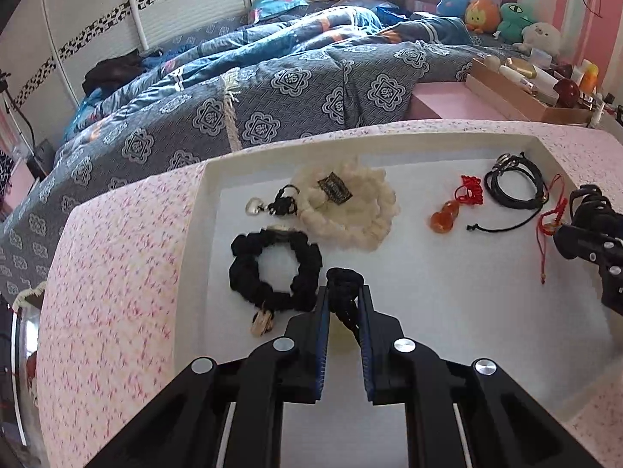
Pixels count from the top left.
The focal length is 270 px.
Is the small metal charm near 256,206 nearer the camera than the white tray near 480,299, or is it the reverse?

white tray

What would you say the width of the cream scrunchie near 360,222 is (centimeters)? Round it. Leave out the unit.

7

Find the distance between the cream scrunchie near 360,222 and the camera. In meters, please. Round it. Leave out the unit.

0.18

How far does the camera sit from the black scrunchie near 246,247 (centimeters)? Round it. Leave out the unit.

17

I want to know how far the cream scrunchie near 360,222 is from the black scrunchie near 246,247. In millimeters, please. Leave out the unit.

79

